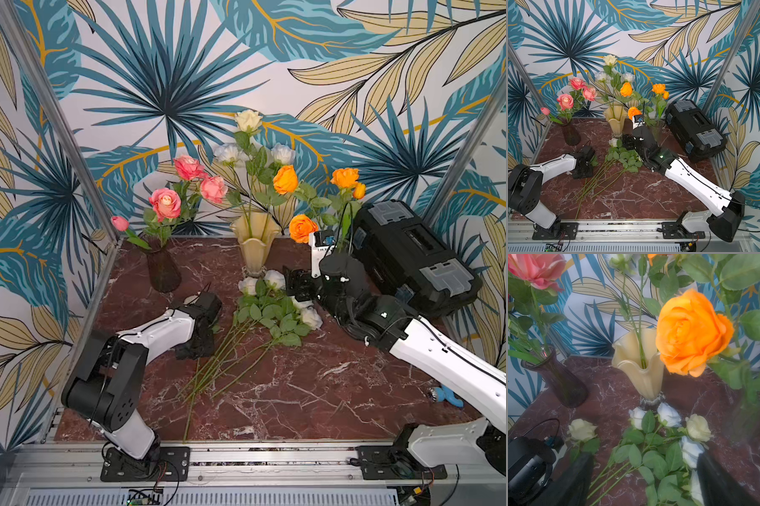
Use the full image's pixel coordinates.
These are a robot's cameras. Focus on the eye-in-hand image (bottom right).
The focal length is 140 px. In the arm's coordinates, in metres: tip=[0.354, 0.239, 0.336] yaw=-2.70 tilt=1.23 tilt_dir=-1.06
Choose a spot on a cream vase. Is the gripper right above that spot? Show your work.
Cream vase: at (637, 372)
Where the gripper would land: (668, 504)
Offset right in the image ≈ -0.036 m
Offset up in the image ≈ 0.195 m
Image right, in the arm's axes = (cos(yaw), sin(yaw)) = (cos(-2.70), sin(-2.70)) = (-0.904, -0.427)
Image up, in the arm's axes = (-sin(yaw), cos(yaw)) = (0.427, -0.904)
Move = offset right · image right + offset up · image up = -0.036 · (-0.904, -0.427) + 0.195 · (0.427, -0.904) = (0.116, -0.161) m
New position = tip + move = (0.354, 0.239) + (0.116, -0.161) = (0.470, 0.078) m
Distance to move = √(0.116² + (-0.161)²) = 0.198 m
Lined up (within 0.02 m)? 0.198 ≥ 0.02, so no
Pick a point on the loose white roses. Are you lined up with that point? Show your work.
Loose white roses: at (669, 414)
Where the gripper would land: (668, 504)
Offset right in the image ≈ 0.026 m
Offset up in the image ≈ 0.175 m
Image right, in the arm's axes = (cos(yaw), sin(yaw)) = (cos(-2.70), sin(-2.70)) = (-0.904, -0.427)
Image up, in the arm's axes = (-sin(yaw), cos(yaw)) = (0.427, -0.904)
Move = offset right · image right + offset up · image up = 0.026 · (-0.904, -0.427) + 0.175 · (0.427, -0.904) = (0.051, -0.169) m
New position = tip + move = (0.354, 0.239) + (0.051, -0.169) = (0.405, 0.070) m
Distance to move = √(0.051² + (-0.169)²) = 0.177 m
Lined up (within 0.02 m)? 0.177 ≥ 0.02, so no
